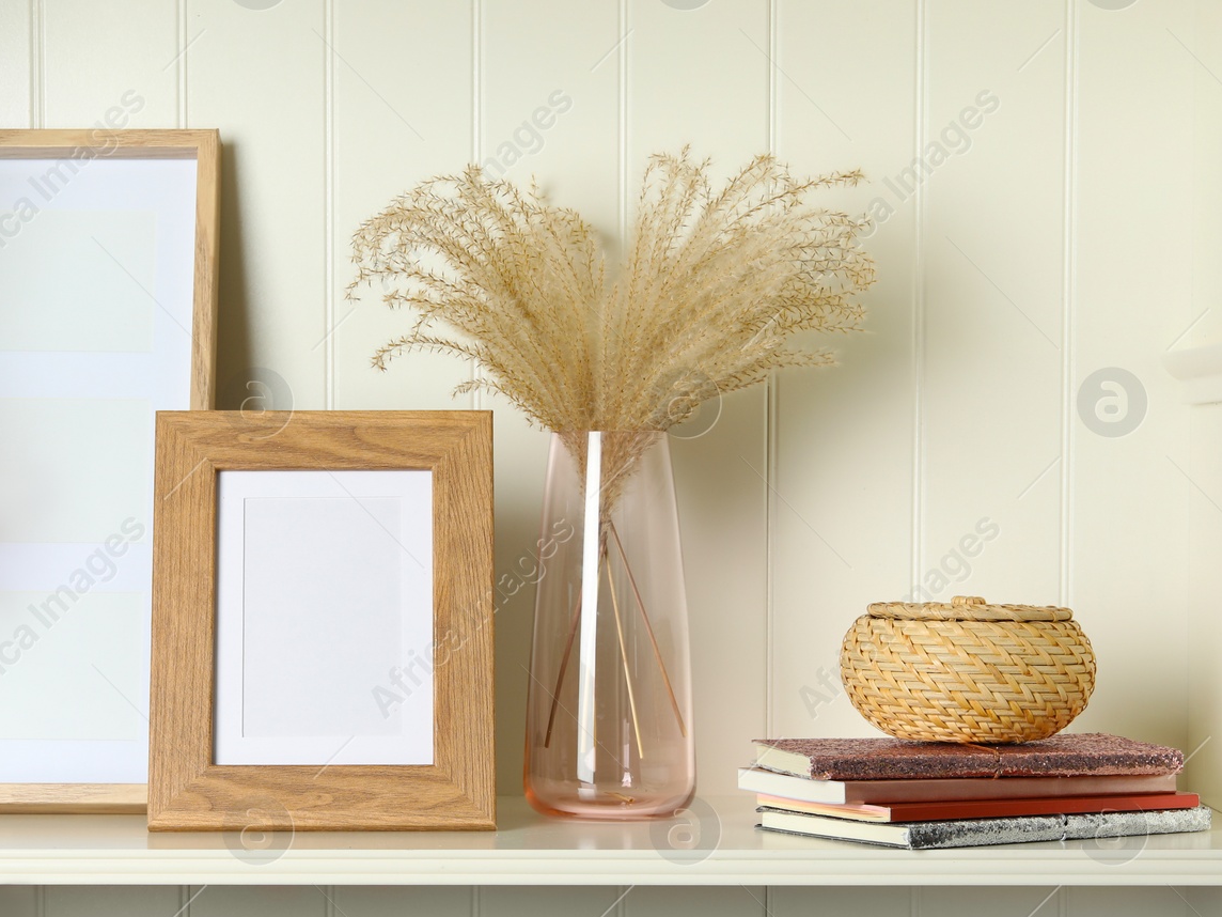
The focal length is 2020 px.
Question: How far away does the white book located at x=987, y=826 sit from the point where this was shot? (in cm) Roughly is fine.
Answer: Depth: 98 centimetres.

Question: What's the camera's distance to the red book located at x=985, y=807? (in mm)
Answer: I'd say 989 millimetres.

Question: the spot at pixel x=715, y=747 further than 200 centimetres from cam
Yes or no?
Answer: No.

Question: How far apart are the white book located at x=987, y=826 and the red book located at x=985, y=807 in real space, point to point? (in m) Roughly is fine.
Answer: roughly 0.01 metres

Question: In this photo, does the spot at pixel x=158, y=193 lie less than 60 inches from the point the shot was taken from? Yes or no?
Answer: Yes.

